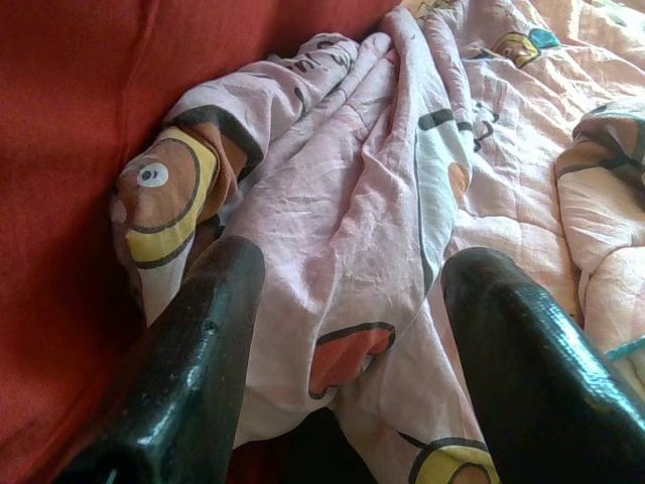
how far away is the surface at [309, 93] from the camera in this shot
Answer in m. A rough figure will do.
0.25
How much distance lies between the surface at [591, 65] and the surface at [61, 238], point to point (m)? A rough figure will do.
0.64
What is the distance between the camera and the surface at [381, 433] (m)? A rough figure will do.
0.24
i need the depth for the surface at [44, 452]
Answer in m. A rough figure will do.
0.17
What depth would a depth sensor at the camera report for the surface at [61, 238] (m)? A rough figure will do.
0.15
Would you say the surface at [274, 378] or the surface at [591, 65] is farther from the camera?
surface at [591, 65]
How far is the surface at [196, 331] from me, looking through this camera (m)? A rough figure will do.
0.06
